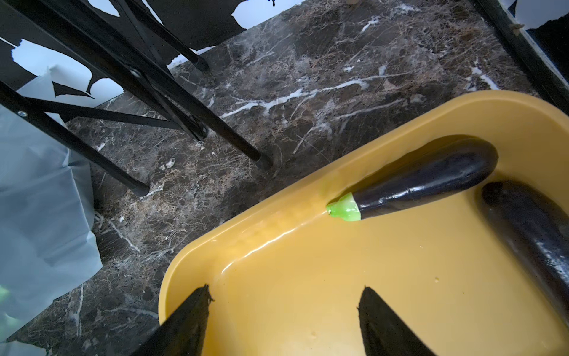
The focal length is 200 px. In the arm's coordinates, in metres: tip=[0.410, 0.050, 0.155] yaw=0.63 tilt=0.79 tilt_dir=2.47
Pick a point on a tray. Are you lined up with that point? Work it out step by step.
Tray: at (307, 292)
Spot straight below the gripper: (314, 269)
Offset right in the picture ≈ -0.009 m
Offset up in the picture ≈ -0.022 m
Picture right, in the arm's axes = (cos(yaw), sin(yaw)) = (cos(0.63), sin(0.63)) = (0.808, 0.589)
Picture up, in the arm's axes = (-sin(yaw), cos(yaw)) = (-0.589, 0.808)
Move = offset right × picture right + offset up × picture up = -0.009 × (0.808, 0.589) + (-0.022) × (-0.589, 0.808) = (0.006, -0.023) m
New position = tip + move = (0.410, 0.050) + (0.006, -0.023) = (0.416, 0.027) m
Distance to move = √(0.006² + (-0.023)²) = 0.024 m
Lined up (within 0.02 m)? 0.024 ≥ 0.02, so no
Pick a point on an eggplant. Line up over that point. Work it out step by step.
Eggplant: at (430, 182)
Spot straight below the gripper: (314, 269)
Offset right in the picture ≈ 0.113 m
Offset up in the picture ≈ 0.077 m
Picture right, in the arm's axes = (cos(yaw), sin(yaw)) = (cos(0.63), sin(0.63)) = (0.808, 0.589)
Picture up, in the arm's axes = (-sin(yaw), cos(yaw)) = (-0.589, 0.808)
Move = offset right × picture right + offset up × picture up = 0.113 × (0.808, 0.589) + 0.077 × (-0.589, 0.808) = (0.046, 0.129) m
New position = tip + move = (0.410, 0.050) + (0.046, 0.129) = (0.456, 0.179) m
Distance to move = √(0.046² + 0.129²) = 0.137 m
Lined up before moving (within 0.02 m)? 0.137 ≥ 0.02, so no
